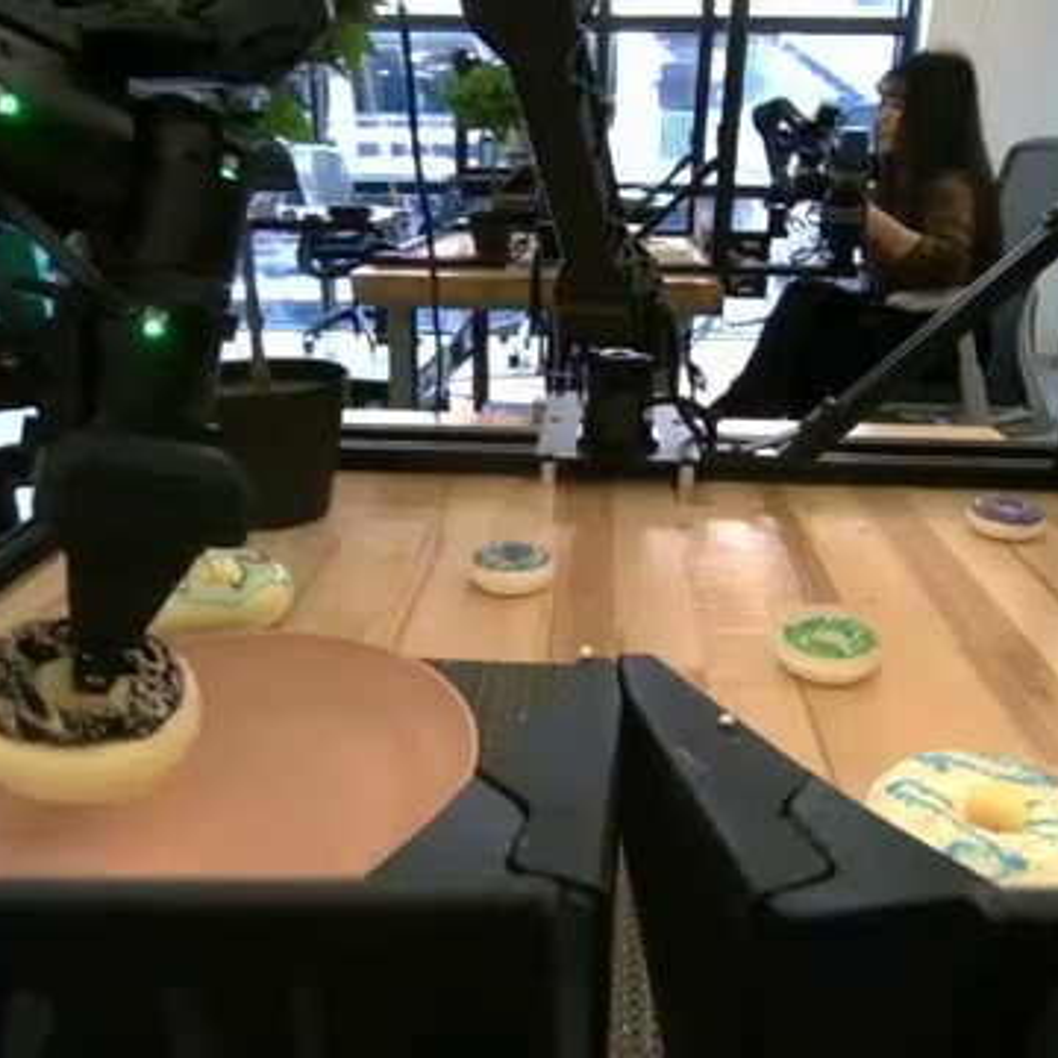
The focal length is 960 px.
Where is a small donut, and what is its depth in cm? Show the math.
Pixel: (1009, 518)
Edge pixels: (968, 518), (1047, 518)
Size in the image = 1047 - 968 = 79 px
Physical size ≈ 5.5 cm
Depth = focal length * physical size / size in the image = 960 * 5.5 / 79 = 66.8 cm
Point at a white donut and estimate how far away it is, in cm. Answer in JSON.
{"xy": [994, 812], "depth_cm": 33.1}
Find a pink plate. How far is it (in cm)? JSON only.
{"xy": [330, 762], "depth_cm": 38.6}
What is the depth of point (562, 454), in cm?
73.8
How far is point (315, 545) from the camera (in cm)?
61.9
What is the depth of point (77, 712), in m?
0.324
